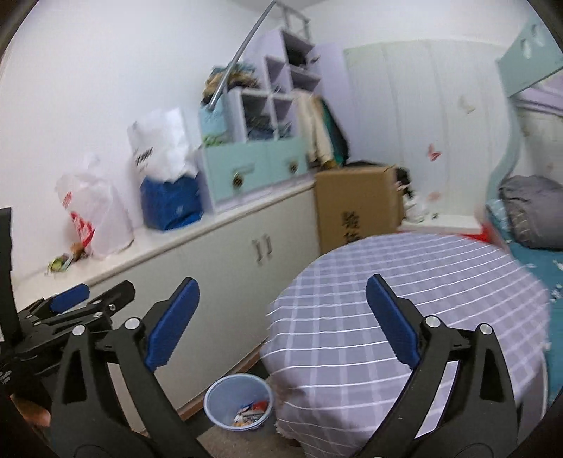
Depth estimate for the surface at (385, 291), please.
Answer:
3.6 inches
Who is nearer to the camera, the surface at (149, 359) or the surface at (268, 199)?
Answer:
the surface at (149, 359)
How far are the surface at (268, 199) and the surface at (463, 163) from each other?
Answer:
58.3 inches
